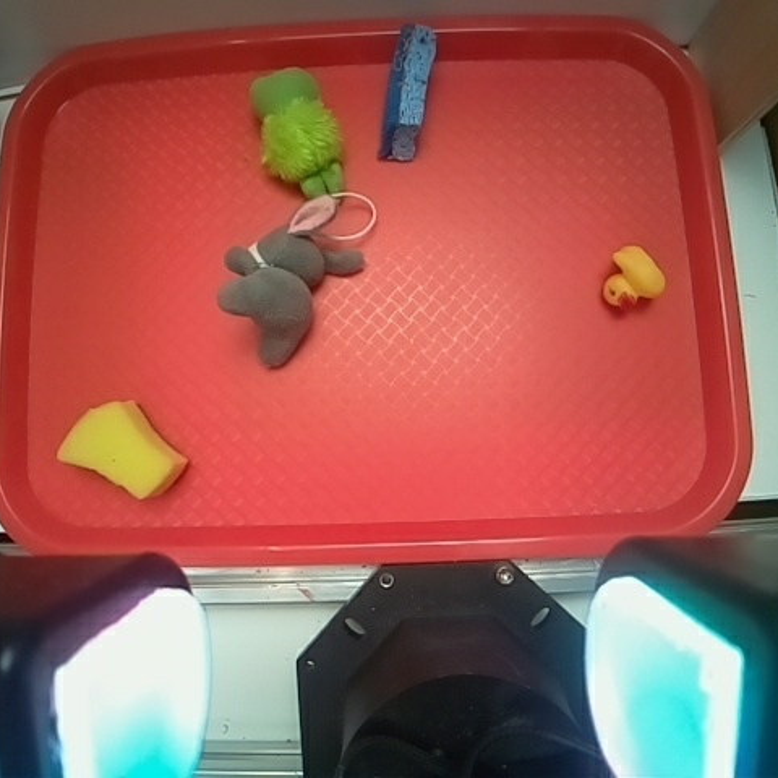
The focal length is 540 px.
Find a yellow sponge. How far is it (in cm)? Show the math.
Position in the image: (122, 449)
Endpoints: (82, 416), (159, 493)
Apparent size = √((159 - 82)² + (493 - 416)²) = 109 px
True size ≈ 5.8 cm
Distance from the camera = focal length · true size / apparent size = 540 · 5.8 / 109 = 28.7 cm
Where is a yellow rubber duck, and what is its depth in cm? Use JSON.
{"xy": [631, 276], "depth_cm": 28.8}
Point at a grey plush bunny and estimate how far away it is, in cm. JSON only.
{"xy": [274, 290], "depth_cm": 26.5}
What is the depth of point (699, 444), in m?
0.291
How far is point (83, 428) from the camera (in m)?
0.275
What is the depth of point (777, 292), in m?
0.312
